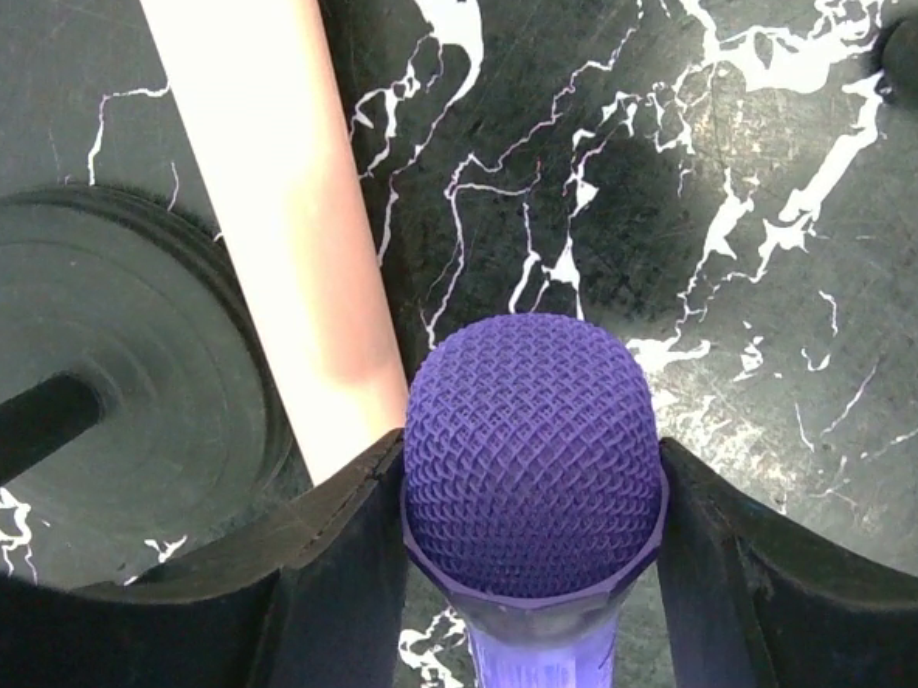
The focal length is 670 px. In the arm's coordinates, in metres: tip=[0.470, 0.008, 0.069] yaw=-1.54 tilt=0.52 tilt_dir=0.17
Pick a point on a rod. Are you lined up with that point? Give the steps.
Rod: pixel (16, 437)
Going straight down, the gripper lands at: (533, 450)
Offset right in the image ≈ -0.125 m
Offset up in the image ≈ -0.002 m
Image right, in the arm's axes = (cos(yaw), sin(yaw)) = (cos(-1.54), sin(-1.54)) = (0.031, -1.000)
Image up, in the arm's axes = (-sin(yaw), cos(yaw)) = (1.000, 0.031)
Move = offset right · image right + offset up · image up = -0.125 · (0.031, -1.000) + (-0.002) · (1.000, 0.031) = (-0.006, 0.125) m
Target = tip + move = (0.470, 0.008) + (-0.006, 0.125) = (0.464, 0.133) m
Distance to move = √((-0.006)² + 0.125²) = 0.125 m
Lined up (within 0.02 m)? 0.125 ≥ 0.02, so no
